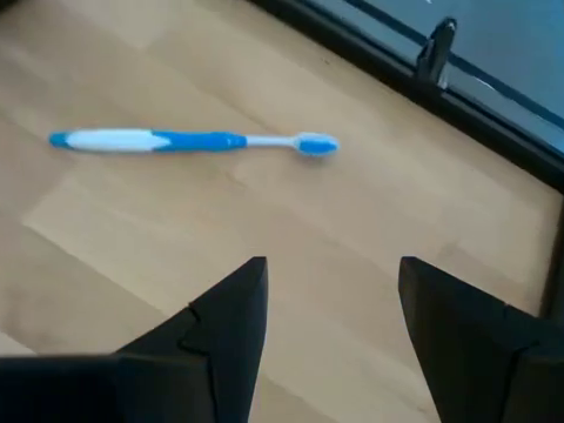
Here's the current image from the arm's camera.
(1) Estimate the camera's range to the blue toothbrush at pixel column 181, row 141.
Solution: Somewhere near 24.7cm.
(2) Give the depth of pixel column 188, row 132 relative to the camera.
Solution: I'd estimate 26.0cm.
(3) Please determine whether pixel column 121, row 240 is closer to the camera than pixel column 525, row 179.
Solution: yes
